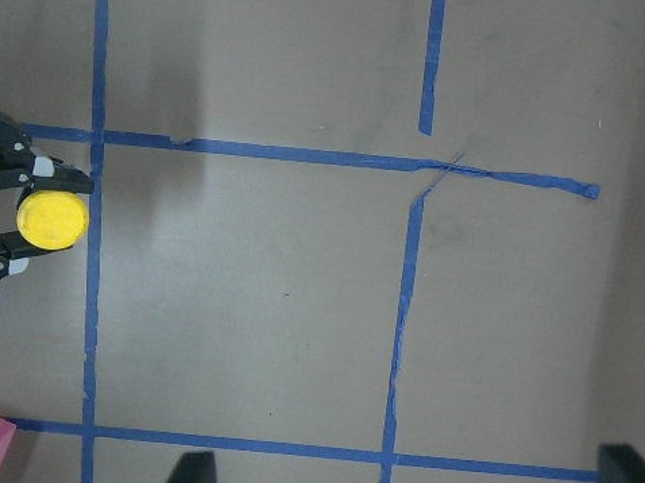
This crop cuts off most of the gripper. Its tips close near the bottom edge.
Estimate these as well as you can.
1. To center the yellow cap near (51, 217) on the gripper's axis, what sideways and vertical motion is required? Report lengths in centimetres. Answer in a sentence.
The sideways and vertical offset from the gripper's axis to the yellow cap near (51, 217) is 19.1 cm left and 4.7 cm up.
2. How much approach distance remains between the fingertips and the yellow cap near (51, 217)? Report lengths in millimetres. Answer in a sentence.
In the pointing direction, the distance still to close between the jaws and the yellow cap near (51, 217) is 209 mm.
